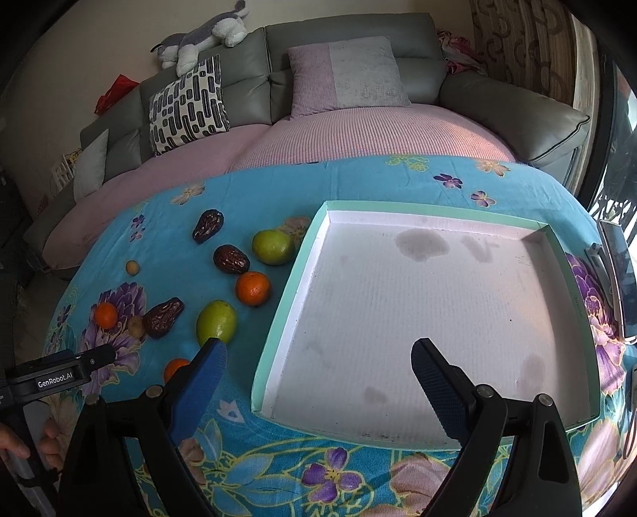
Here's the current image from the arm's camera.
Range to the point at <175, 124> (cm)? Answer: About 72.8 centimetres
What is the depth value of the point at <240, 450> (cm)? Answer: About 14.5 centimetres
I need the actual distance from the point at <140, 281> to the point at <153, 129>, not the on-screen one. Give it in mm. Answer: About 892 millimetres
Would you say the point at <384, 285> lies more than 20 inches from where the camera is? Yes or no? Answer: No
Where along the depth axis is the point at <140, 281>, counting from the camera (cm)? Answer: About 29.6 centimetres
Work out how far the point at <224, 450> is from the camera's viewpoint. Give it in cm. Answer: About 14.5 centimetres
